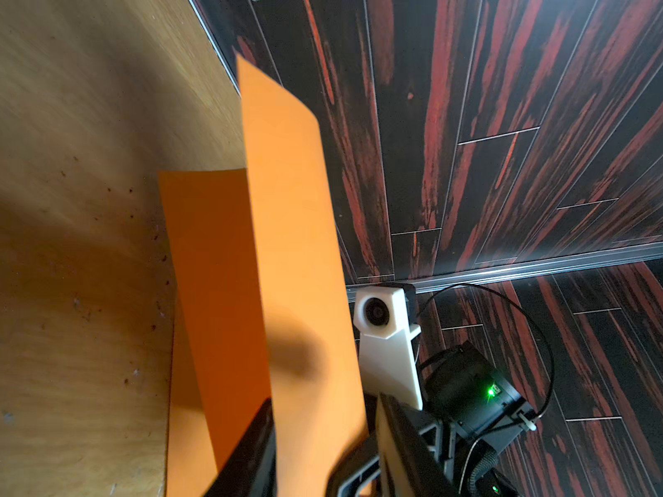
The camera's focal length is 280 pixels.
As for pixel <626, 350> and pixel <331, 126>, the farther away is pixel <626, 350>.
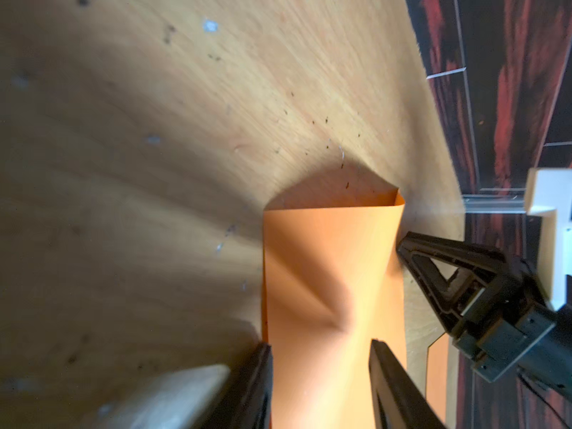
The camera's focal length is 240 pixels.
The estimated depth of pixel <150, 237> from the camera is 7.1 cm.
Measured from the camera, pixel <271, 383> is 9.5 cm away.
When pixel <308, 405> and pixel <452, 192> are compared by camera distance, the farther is pixel <452, 192>.
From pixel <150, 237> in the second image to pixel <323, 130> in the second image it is 9.5 cm.
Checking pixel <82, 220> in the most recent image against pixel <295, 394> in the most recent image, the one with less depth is pixel <82, 220> in the most recent image.
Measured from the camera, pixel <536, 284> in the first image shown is 80.6 cm away.
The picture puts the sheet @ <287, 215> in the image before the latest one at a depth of 9.9 cm.
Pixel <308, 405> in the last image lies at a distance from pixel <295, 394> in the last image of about 1.4 cm.
